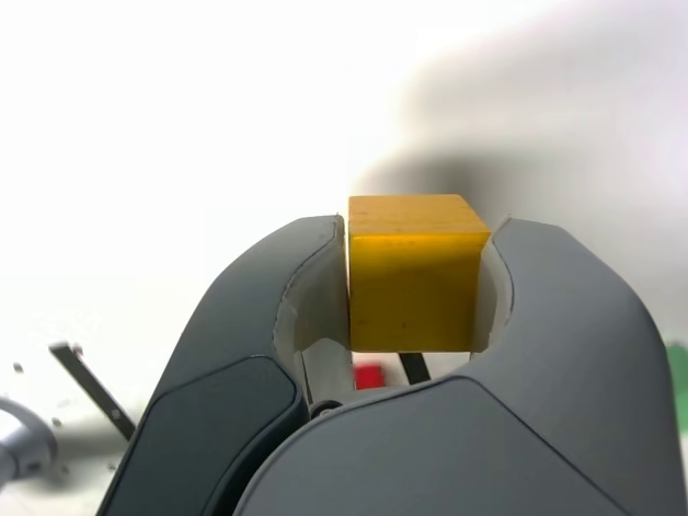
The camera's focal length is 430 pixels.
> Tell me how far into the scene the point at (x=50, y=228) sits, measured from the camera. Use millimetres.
I'd say 292 mm.
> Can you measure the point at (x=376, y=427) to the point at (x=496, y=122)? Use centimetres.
Approximately 22.3 cm.
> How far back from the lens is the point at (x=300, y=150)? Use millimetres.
255 mm or so.
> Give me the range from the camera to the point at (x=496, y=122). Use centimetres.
Depth: 24.0 cm.
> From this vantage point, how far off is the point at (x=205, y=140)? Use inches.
10.1 in, roughly.
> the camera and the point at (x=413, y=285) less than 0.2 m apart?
yes
